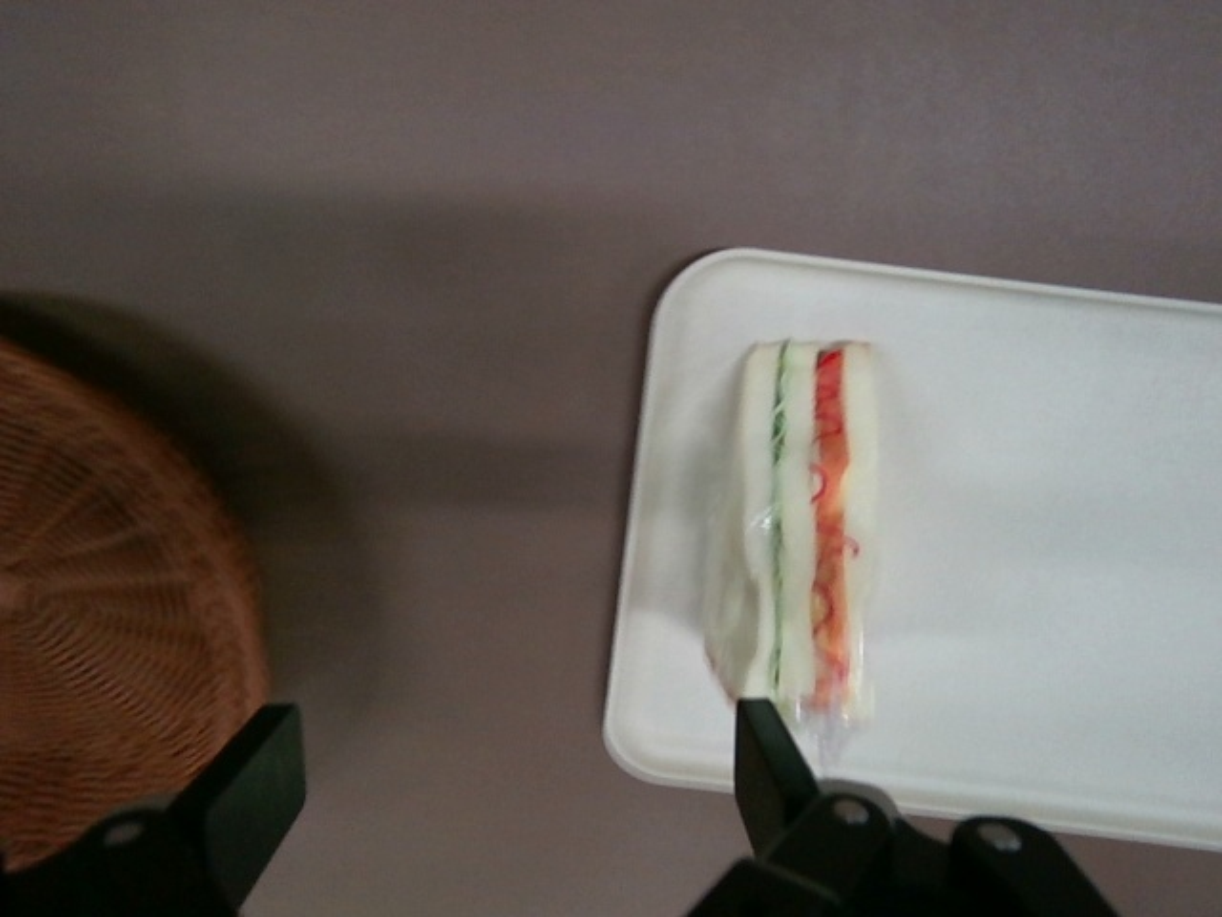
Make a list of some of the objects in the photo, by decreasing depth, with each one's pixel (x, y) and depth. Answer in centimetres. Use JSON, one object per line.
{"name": "brown wicker basket", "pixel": [132, 650], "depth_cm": 36.5}
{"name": "white tray", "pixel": [1045, 635], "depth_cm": 34.6}
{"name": "wrapped sandwich", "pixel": [793, 545], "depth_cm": 27.1}

